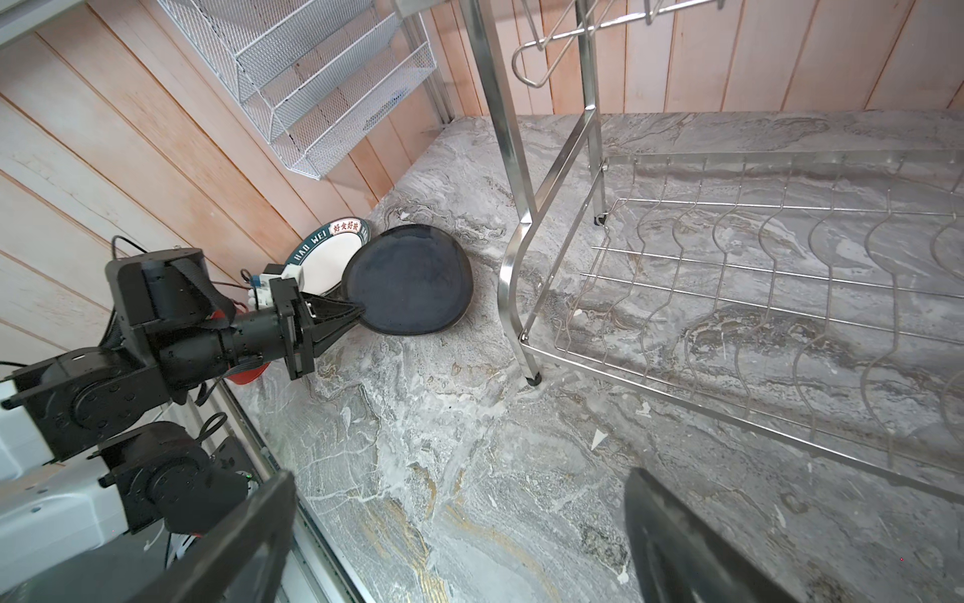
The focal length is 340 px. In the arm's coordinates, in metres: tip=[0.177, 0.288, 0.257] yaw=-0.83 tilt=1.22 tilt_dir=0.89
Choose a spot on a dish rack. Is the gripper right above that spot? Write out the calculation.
Dish rack: pixel (731, 292)
Spot straight below the gripper: (574, 565)
Error right in the picture ~ 0.201 m
Error up in the picture ~ 0.198 m
Picture right, in the arm's axes = (cos(yaw), sin(yaw)) = (cos(-0.83), sin(-0.83)) = (0.675, -0.738)
Picture up, in the arm's axes = (-sin(yaw), cos(yaw)) = (0.738, 0.675)
Move = error right * picture right + error up * picture up = 0.201 * (0.675, -0.738) + 0.198 * (0.738, 0.675) = (0.282, -0.015) m
Target = tip + move = (0.177, 0.288) + (0.282, -0.015) = (0.459, 0.273) m
Length of the move = sqrt(0.282**2 + (-0.015)**2) = 0.282 m
Lined up (within 0.02 m)? 0.282 >= 0.02, so no
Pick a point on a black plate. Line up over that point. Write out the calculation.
Black plate: pixel (412, 279)
Spot straight below the gripper: (574, 565)
Error right in the picture ~ -0.141 m
Error up in the picture ~ 0.295 m
Picture right, in the arm's axes = (cos(yaw), sin(yaw)) = (cos(-0.83), sin(-0.83)) = (0.675, -0.738)
Picture up, in the arm's axes = (-sin(yaw), cos(yaw)) = (0.738, 0.675)
Move = error right * picture right + error up * picture up = -0.141 * (0.675, -0.738) + 0.295 * (0.738, 0.675) = (0.123, 0.303) m
Target = tip + move = (0.177, 0.288) + (0.123, 0.303) = (0.300, 0.591) m
Length of the move = sqrt(0.123**2 + 0.303**2) = 0.327 m
Lined up before moving (within 0.02 m)? 0.327 >= 0.02, so no
